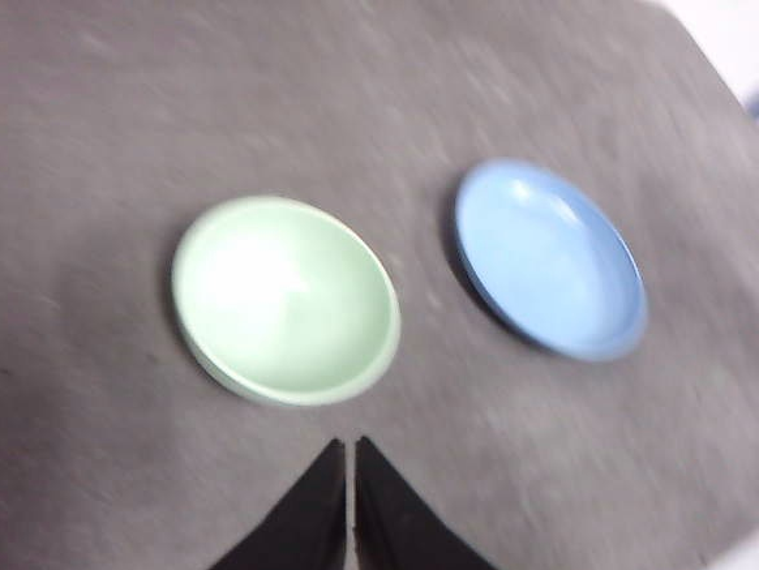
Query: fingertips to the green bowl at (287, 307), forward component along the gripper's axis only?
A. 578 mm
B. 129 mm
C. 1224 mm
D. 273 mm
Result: D. 273 mm
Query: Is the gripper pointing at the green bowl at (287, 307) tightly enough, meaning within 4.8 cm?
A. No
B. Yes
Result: A. No
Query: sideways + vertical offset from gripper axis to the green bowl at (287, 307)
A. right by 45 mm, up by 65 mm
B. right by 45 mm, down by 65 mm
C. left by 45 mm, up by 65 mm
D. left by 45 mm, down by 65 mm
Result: D. left by 45 mm, down by 65 mm
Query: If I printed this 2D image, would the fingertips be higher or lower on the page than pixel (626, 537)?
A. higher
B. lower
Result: A. higher
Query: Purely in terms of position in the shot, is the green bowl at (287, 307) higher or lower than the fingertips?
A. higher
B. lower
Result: A. higher
